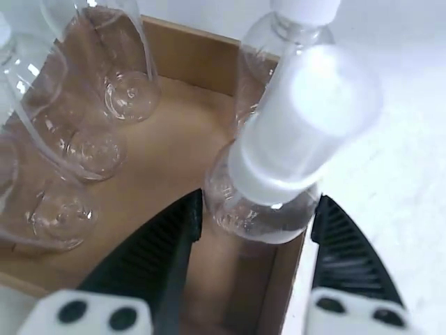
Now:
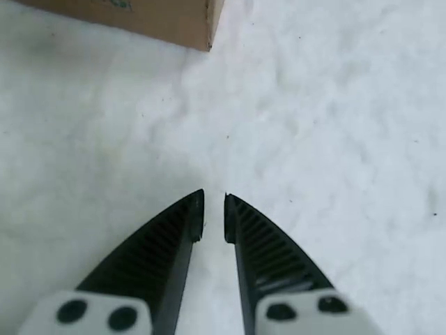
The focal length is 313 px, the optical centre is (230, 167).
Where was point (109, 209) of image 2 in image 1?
out of view
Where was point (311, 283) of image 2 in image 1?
on the gripper
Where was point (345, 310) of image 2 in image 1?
on the gripper
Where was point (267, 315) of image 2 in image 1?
on the gripper
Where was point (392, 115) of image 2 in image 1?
out of view
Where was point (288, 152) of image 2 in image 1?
out of view
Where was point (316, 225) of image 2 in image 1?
out of view
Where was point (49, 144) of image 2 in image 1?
out of view
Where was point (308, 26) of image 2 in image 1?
hidden
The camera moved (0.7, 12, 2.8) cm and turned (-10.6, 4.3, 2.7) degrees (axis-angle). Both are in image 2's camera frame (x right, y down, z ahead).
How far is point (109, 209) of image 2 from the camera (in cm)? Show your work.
Same point in image 1: out of view, so can't triangulate
Depth by eye ~ 14.3 cm
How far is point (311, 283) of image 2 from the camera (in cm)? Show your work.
Same point in image 1: it moves with the camera, so can't triangulate
Depth by eye ~ 8.7 cm
